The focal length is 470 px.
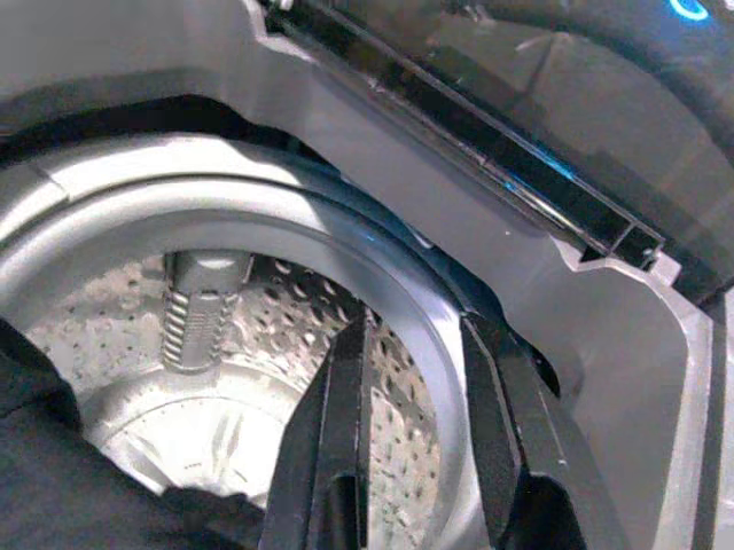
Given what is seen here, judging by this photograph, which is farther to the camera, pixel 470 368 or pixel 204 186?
pixel 204 186

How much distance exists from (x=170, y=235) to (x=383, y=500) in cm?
37.4

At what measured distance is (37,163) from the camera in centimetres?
31.1

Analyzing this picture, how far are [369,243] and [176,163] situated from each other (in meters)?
0.176

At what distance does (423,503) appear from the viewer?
18.79 inches

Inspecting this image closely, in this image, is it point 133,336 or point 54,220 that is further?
point 133,336

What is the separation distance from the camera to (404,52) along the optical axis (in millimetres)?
324

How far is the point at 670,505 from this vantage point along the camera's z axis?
7.14 inches

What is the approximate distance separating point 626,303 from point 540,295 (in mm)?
52

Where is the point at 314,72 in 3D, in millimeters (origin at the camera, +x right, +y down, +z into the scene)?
(-37, -141, 335)

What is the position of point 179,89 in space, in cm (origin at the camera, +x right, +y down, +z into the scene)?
(-14.4, -13.7, 35.7)

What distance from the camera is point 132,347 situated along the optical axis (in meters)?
0.533

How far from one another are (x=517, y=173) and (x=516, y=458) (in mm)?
262

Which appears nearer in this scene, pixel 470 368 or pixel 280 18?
pixel 470 368

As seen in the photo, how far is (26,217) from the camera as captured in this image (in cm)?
30.3

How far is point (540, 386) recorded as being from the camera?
0.079m

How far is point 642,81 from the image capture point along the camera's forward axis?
264 mm

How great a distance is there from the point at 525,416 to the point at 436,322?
34.4 centimetres

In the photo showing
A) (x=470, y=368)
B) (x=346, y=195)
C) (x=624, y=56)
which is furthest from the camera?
(x=346, y=195)

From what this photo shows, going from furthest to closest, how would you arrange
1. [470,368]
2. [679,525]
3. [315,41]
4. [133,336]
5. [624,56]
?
[133,336] > [315,41] > [624,56] > [679,525] > [470,368]

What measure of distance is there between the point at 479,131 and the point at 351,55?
0.108 m

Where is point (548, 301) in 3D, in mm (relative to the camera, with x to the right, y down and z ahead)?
(120, 22, 304)

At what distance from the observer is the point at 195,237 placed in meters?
0.412
